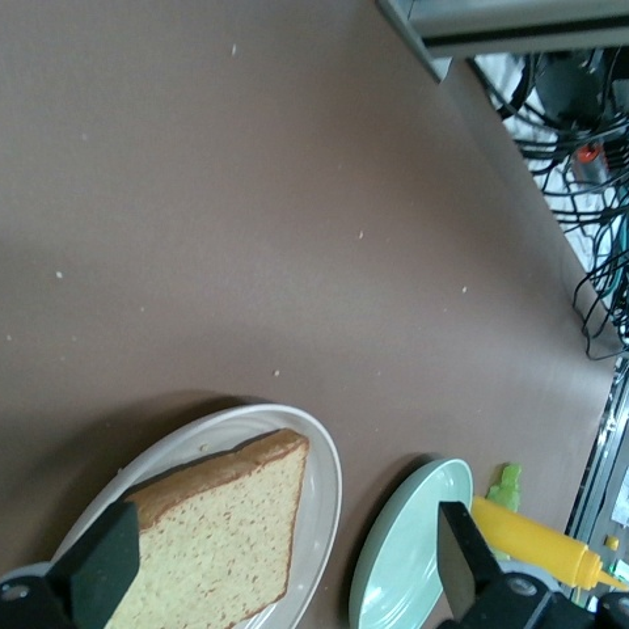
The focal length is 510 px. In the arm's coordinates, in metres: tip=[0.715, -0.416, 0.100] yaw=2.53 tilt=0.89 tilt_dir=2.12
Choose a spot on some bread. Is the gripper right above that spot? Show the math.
Bread: at (216, 520)
Spot straight below the gripper: (124, 402)
Gap right in the picture ≈ 0.024 m
Gap up in the picture ≈ -0.072 m
Picture right, in the arm's axes = (cos(yaw), sin(yaw)) = (cos(2.53), sin(2.53)) = (-0.819, 0.574)
Picture up, in the arm's axes = (-sin(yaw), cos(yaw)) = (-0.574, -0.819)
Move = gap right * picture right + gap up * picture up = 0.024 * (-0.819, 0.574) + (-0.072) * (-0.574, -0.819) = (0.022, 0.073) m
Goal = tip + move = (0.715, -0.416) + (0.022, 0.073) = (0.737, -0.343) m
Distance to move = sqrt(0.022^2 + 0.073^2) = 0.076 m
Lined up (within 0.02 m)? 0.076 >= 0.02, so no
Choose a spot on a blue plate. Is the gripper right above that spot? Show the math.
Blue plate: at (397, 589)
Spot straight below the gripper: (124, 402)
Gap right in the picture ≈ 0.231 m
Gap up in the picture ≈ -0.329 m
Picture right, in the arm's axes = (cos(yaw), sin(yaw)) = (cos(2.53), sin(2.53)) = (-0.819, 0.574)
Picture up, in the arm's axes = (-sin(yaw), cos(yaw)) = (-0.574, -0.819)
Move = gap right * picture right + gap up * picture up = 0.231 * (-0.819, 0.574) + (-0.329) * (-0.574, -0.819) = (0.000, 0.402) m
Goal = tip + move = (0.715, -0.416) + (0.000, 0.402) = (0.715, -0.014) m
Distance to move = sqrt(0.000^2 + 0.402^2) = 0.402 m
Lined up (within 0.02 m)? 0.402 >= 0.02, so no
